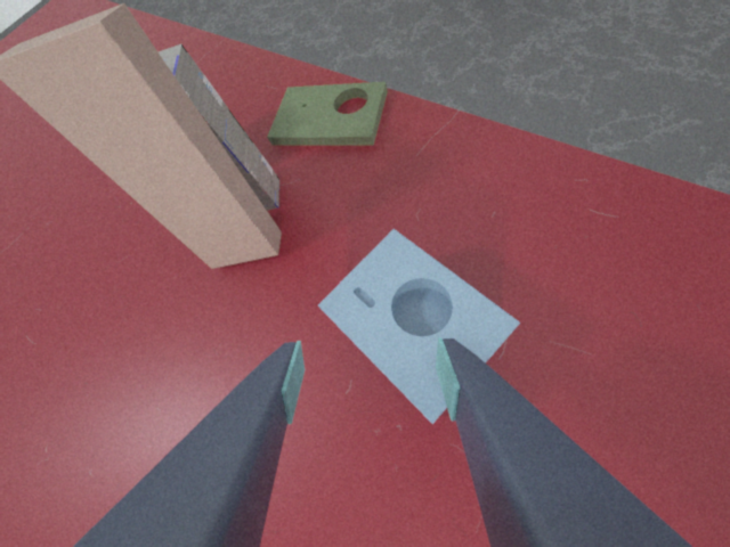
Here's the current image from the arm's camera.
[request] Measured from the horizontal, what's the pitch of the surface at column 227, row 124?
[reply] 90°
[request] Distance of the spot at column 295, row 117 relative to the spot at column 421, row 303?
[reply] 10.4 inches
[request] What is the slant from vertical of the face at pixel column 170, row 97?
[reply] 0°
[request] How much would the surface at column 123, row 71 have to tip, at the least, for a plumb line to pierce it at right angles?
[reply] 78°
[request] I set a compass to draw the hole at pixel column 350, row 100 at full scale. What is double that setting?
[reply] 1.5 inches
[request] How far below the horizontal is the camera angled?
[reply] 64°
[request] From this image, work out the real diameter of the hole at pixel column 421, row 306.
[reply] 1.4 inches
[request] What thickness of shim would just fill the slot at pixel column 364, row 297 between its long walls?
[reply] 0.2 inches
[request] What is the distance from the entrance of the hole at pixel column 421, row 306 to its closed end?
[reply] 0.7 inches
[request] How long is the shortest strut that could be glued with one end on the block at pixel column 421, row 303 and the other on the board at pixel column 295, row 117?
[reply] 5.5 inches
